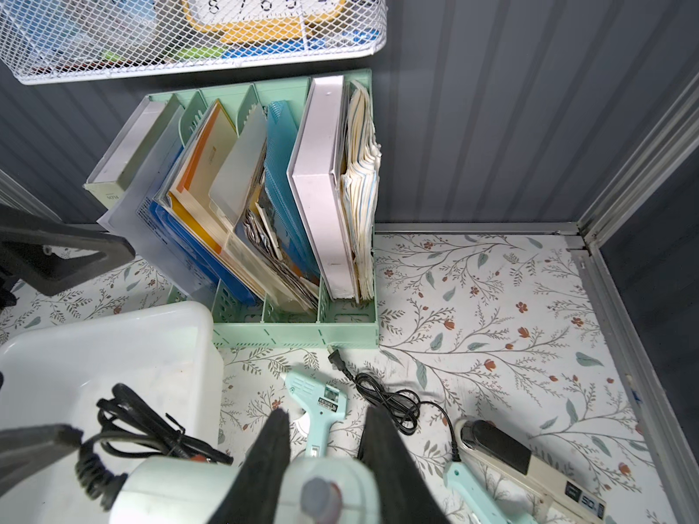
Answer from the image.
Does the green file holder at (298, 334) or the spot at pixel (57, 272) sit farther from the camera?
the green file holder at (298, 334)
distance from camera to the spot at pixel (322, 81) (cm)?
38.9 cm
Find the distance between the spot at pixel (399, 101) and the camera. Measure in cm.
41.9 cm
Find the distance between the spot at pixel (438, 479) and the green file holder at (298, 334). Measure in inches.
9.9 in
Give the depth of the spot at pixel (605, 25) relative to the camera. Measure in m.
0.349 m
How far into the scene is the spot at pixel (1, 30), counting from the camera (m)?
0.262 m
